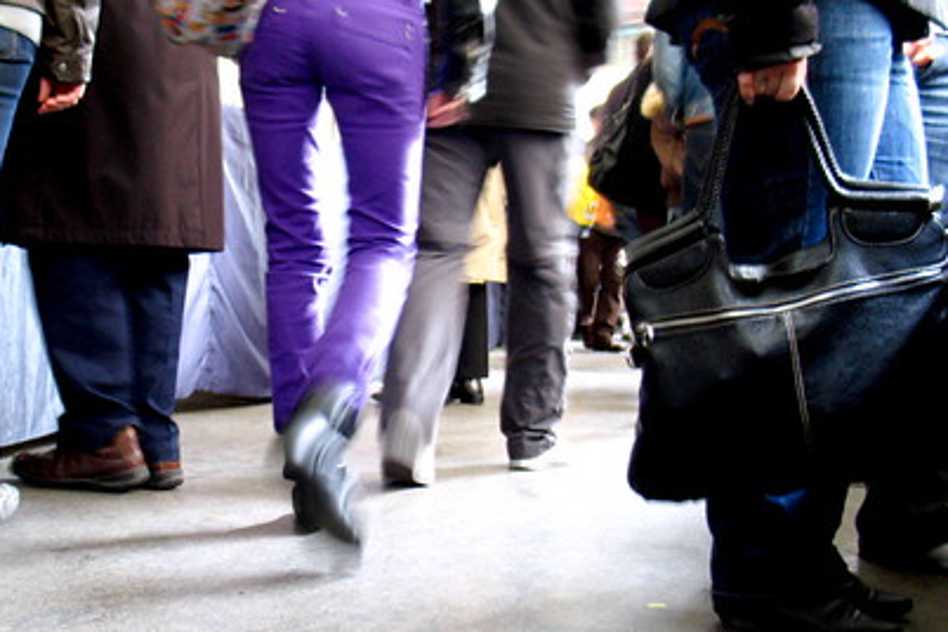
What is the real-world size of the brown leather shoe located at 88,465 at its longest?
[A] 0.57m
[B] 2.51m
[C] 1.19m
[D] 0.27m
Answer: D
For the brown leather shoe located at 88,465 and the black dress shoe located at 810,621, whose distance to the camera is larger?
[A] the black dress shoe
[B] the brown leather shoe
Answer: B
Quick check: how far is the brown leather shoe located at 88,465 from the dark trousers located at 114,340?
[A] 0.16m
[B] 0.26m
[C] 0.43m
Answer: B
